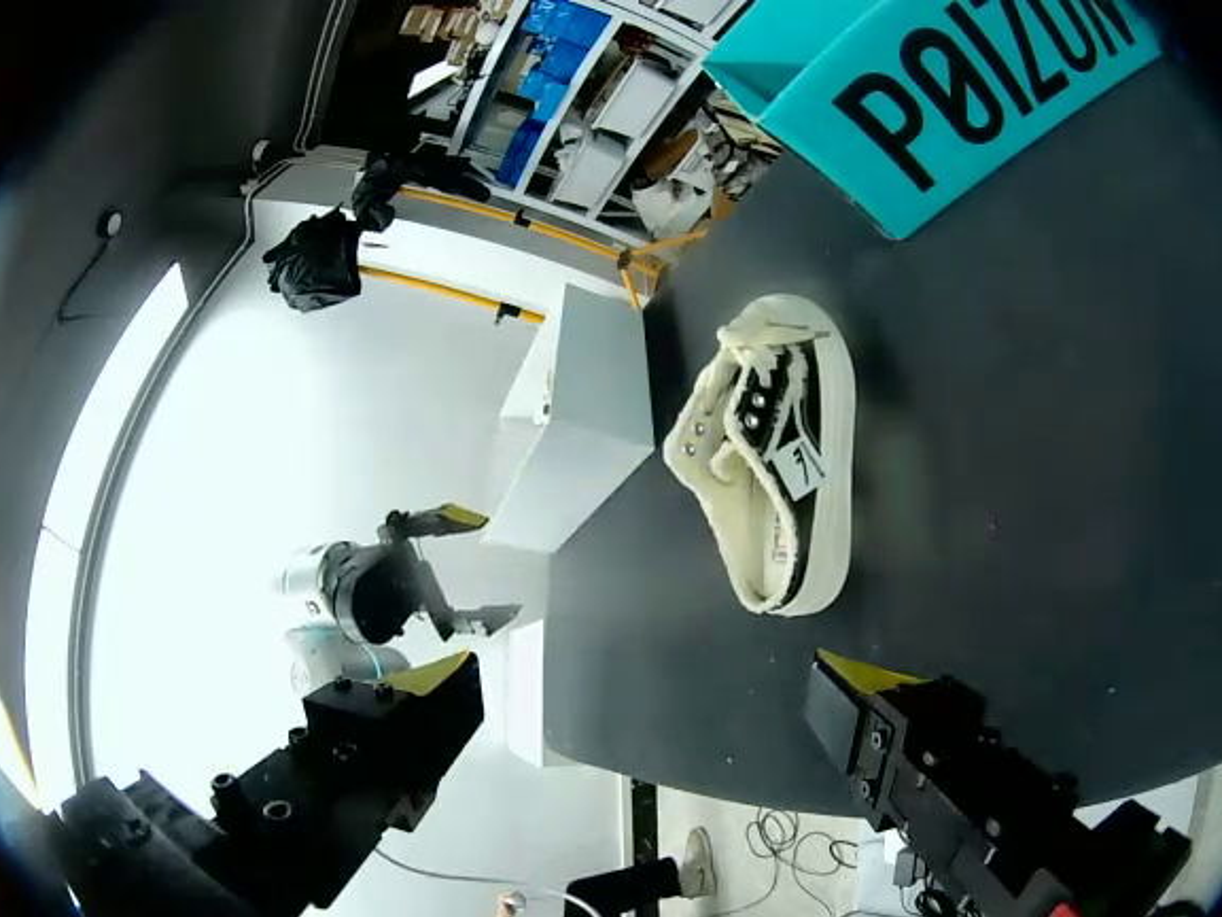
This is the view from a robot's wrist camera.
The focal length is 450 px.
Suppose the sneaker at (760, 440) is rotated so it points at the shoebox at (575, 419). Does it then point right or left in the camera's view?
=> left
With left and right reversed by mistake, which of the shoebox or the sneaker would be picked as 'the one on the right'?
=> the shoebox
